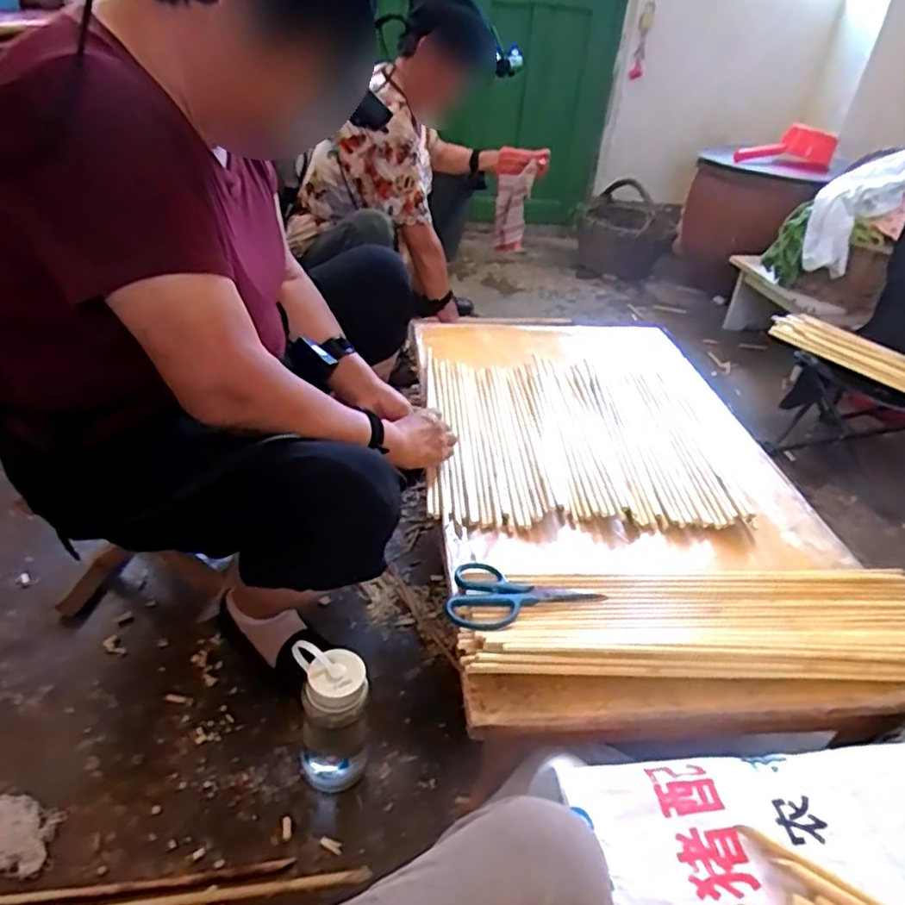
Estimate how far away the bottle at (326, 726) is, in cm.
80.6
